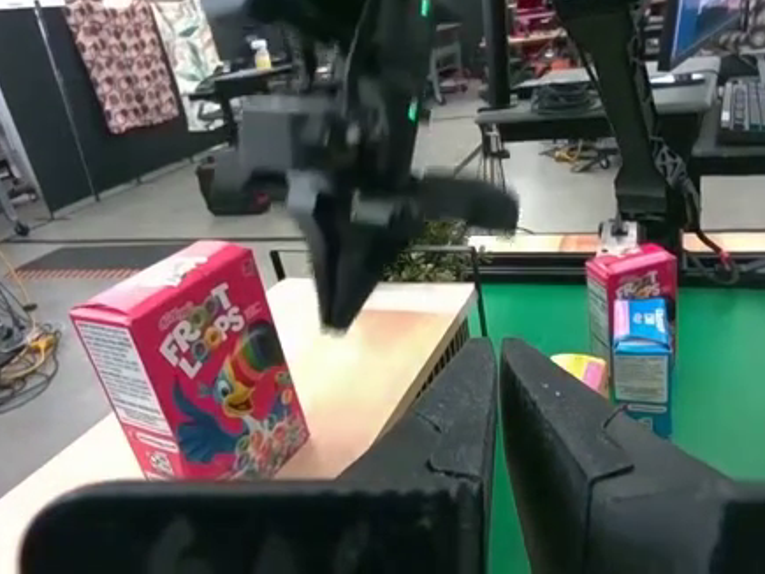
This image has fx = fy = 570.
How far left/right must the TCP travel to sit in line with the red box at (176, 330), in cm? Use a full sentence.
The horizontal offset in the image from the tool tip to the red box at (176, 330) is 13.0 cm left.
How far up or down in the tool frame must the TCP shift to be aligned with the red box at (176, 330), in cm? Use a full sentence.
The TCP, moving up or down in the tool frame to center on the red box at (176, 330), needs to go 5.9 cm down.
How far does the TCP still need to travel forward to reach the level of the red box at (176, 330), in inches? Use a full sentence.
The fingertips would come level with the red box at (176, 330) after a forward move of 5.2 in.
